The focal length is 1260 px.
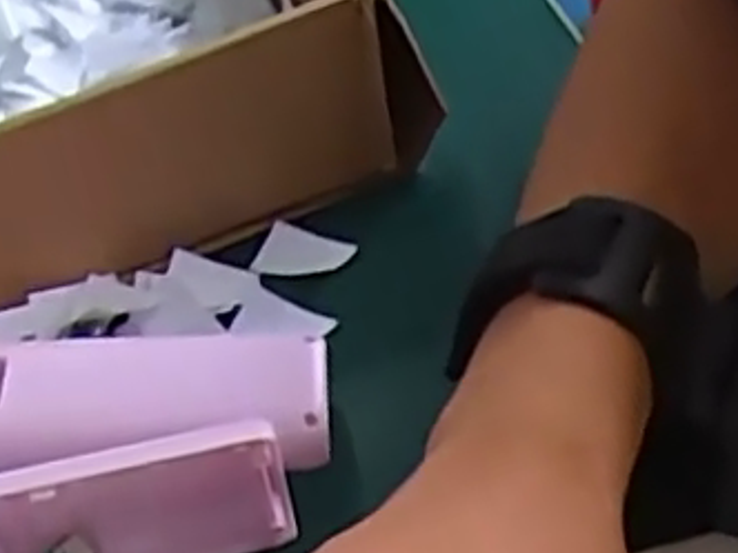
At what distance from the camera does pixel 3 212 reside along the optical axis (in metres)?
0.38

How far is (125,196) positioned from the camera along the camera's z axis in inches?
15.40

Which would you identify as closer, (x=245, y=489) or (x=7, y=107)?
(x=245, y=489)

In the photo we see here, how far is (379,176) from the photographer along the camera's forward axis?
428mm

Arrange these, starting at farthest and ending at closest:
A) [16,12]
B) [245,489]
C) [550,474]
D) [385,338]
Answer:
[16,12]
[385,338]
[245,489]
[550,474]

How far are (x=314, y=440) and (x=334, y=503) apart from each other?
0.02 meters

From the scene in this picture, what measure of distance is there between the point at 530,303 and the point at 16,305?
17.6cm

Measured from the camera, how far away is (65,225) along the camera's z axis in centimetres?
38.8

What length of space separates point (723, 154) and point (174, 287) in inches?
6.69

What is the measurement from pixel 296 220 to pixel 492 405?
0.16m

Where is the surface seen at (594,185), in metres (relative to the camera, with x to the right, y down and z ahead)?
(0.065, -0.026, 0.369)

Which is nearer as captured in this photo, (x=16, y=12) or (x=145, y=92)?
(x=145, y=92)

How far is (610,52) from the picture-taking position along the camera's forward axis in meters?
0.37

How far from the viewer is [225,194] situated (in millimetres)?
410

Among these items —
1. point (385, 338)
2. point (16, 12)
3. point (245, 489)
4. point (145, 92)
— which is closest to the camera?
point (245, 489)

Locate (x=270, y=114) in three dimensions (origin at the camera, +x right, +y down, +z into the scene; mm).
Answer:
(-32, -52, 399)

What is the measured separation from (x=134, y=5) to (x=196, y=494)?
236 mm

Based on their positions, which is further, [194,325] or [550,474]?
[194,325]

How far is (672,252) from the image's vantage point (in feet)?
1.00

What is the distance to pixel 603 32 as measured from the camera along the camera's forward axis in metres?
0.37

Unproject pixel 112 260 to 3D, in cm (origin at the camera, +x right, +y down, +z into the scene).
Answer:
(-8.4, -0.5, 40.7)

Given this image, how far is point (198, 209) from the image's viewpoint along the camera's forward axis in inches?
16.11

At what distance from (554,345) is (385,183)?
15.9cm
